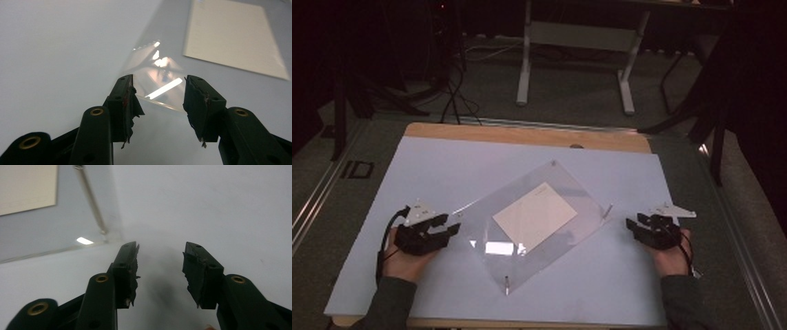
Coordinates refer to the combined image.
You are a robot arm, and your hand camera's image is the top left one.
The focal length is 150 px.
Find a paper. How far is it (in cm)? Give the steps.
Location: (233, 38)
Endpoints: (188, 22), (276, 43)
Apparent size = √((276 − 188)² + (43 − 22)²) = 90 px
Real size ≈ 13.7 cm
Distance from the camera = focal length × real size ÷ apparent size = 150 × 13.7 ÷ 90 = 22.8 cm
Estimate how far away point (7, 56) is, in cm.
18.1
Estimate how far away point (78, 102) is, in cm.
15.2
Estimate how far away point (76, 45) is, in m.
0.199
